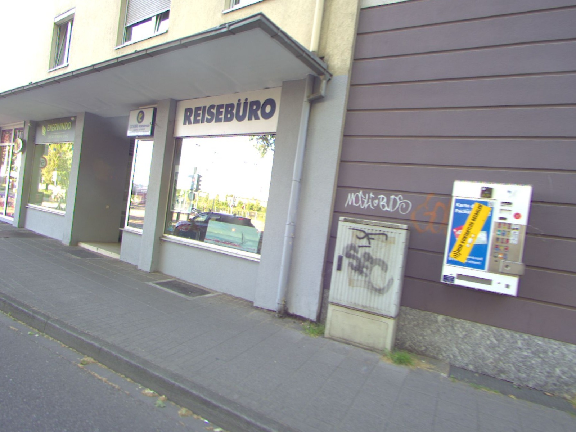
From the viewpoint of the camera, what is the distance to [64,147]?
10672 mm

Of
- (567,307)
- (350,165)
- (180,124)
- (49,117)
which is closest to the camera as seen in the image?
(567,307)

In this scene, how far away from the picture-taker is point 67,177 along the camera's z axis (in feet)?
34.2

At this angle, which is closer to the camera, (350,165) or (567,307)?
(567,307)

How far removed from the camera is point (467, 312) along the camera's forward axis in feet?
12.4

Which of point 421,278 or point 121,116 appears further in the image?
point 121,116

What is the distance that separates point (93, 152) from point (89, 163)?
311mm

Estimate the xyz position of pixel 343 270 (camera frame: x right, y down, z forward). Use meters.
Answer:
(0.64, 0.60, 4.09)

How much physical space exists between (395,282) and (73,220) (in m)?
7.90

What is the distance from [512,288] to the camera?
11.2 feet

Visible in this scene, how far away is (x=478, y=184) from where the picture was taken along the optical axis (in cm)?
363

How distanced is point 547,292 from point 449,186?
4.46ft

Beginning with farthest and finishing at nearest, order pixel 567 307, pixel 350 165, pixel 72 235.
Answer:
pixel 72 235, pixel 350 165, pixel 567 307

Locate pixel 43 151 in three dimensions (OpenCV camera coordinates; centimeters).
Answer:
(-763, -193, 1092)

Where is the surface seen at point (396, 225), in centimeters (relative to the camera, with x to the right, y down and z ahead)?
(117, 10, 386)

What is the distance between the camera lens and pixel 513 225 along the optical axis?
134 inches

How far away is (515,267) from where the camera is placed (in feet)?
11.2

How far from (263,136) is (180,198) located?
2.03m

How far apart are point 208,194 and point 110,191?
2586 mm

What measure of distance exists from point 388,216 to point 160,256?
4381mm

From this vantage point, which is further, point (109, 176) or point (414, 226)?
point (109, 176)

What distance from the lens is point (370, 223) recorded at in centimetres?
398

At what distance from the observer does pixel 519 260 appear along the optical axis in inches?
134
